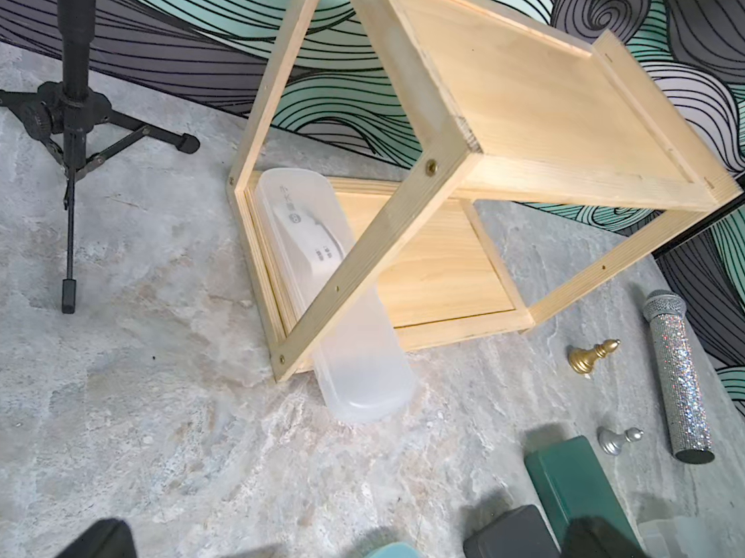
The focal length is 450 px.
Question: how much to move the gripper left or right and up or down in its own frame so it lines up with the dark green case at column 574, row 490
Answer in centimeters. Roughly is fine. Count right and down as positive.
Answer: 20, 24

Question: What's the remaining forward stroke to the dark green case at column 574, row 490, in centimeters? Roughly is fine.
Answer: 22

